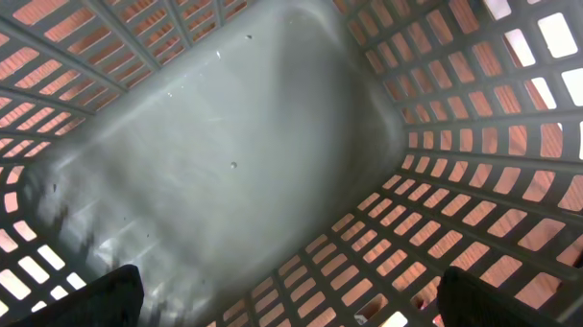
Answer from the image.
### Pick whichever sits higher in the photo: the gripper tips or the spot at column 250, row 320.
the gripper tips

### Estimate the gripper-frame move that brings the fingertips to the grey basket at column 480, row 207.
right: 141mm, down: 49mm, forward: 121mm

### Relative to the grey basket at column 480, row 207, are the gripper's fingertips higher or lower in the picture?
lower

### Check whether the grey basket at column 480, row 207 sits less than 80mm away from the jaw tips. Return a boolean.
false

